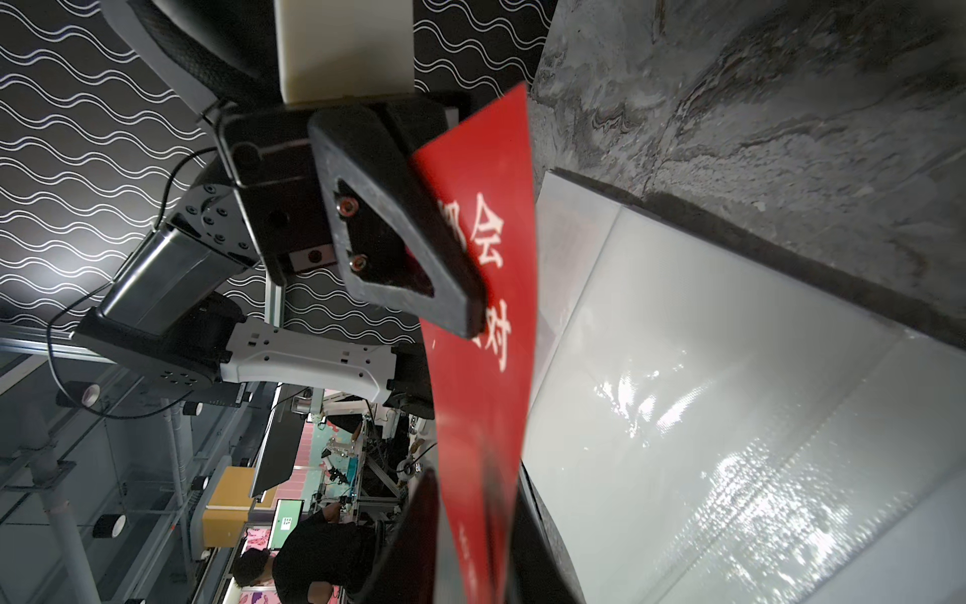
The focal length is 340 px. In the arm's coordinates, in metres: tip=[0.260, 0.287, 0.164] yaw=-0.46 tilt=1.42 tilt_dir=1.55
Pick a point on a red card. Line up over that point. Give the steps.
Red card: pixel (474, 166)
Spot straight below the gripper: (821, 516)
Error right in the picture ≈ 0.062 m (measured parallel to the ground, though from here the point appears left of the landing spot)
Error up in the picture ≈ 0.044 m
Picture right, in the arm's axes = (cos(yaw), sin(yaw)) = (cos(-0.46), sin(-0.46)) = (0.896, -0.444)
Picture up, in the arm's axes = (-sin(yaw), cos(yaw)) = (0.444, 0.896)
Move = error right · picture right + error up · picture up = 0.062 · (0.896, -0.444) + 0.044 · (0.444, 0.896) = (0.075, 0.012) m
Goal = tip + move = (0.260, 0.287) + (0.075, 0.012) = (0.335, 0.299) m
Distance to move = √(0.075² + 0.012²) = 0.076 m
Lined up to begin with (within 0.02 m)? 0.076 ≥ 0.02, so no
